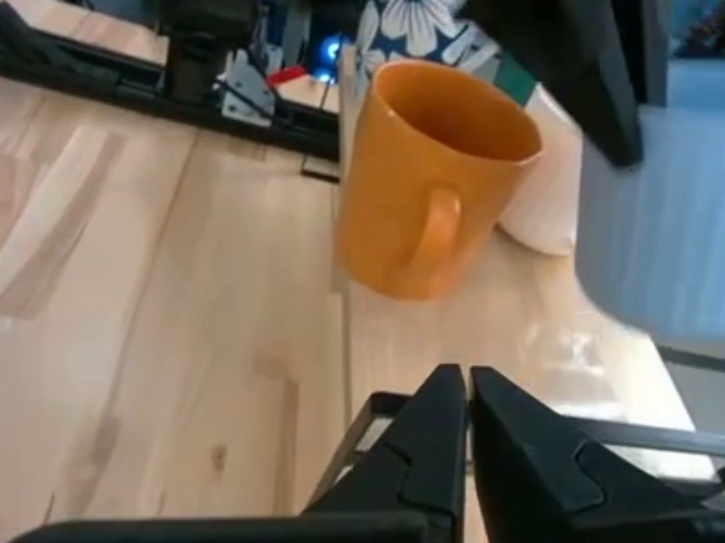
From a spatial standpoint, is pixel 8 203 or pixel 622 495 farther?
pixel 8 203

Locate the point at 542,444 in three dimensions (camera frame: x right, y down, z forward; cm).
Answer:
(2.3, 2.2, 7.2)

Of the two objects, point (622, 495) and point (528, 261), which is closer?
point (622, 495)

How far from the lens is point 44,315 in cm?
41.7

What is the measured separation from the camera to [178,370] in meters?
0.41

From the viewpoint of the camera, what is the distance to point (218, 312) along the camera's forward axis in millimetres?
462

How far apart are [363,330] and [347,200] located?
66 millimetres

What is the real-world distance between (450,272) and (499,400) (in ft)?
0.71

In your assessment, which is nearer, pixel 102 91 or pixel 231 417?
pixel 231 417

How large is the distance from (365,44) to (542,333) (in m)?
0.24

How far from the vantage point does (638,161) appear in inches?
7.22

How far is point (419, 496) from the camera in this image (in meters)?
0.06

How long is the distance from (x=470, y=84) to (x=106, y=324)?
29.6 cm

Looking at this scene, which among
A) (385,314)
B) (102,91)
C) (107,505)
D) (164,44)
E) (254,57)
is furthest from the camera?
(164,44)

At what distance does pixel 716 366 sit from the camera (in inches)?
80.32

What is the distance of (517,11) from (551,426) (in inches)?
6.06

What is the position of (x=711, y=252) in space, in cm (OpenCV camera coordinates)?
(11.5, -0.6, 18.3)

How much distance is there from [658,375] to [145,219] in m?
0.41

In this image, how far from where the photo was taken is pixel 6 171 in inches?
19.87

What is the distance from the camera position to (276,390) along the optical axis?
425 mm

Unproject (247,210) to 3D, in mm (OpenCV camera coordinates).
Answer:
(-104, -56, 557)

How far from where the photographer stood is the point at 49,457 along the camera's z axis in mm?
350

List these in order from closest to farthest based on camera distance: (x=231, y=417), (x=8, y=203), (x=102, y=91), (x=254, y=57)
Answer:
1. (x=231, y=417)
2. (x=8, y=203)
3. (x=102, y=91)
4. (x=254, y=57)
